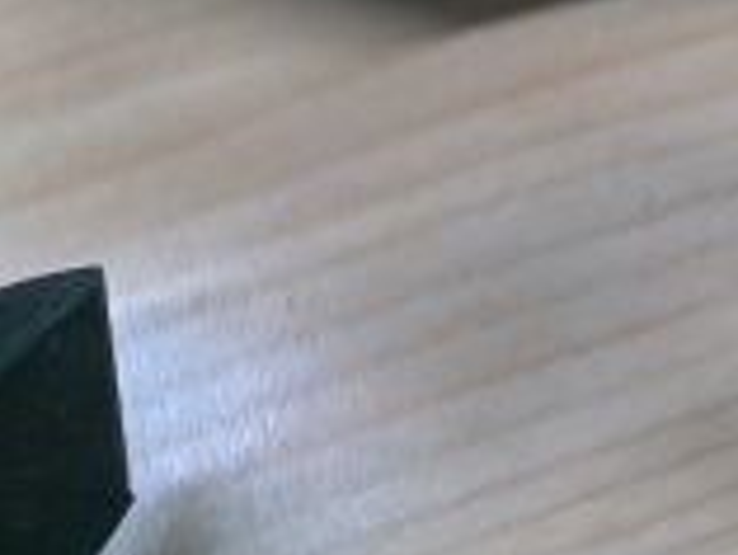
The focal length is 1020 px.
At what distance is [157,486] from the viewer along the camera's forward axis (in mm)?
130

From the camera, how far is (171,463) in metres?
0.132

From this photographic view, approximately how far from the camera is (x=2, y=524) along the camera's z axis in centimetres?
7.7

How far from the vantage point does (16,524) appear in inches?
3.10

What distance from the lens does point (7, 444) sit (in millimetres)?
77
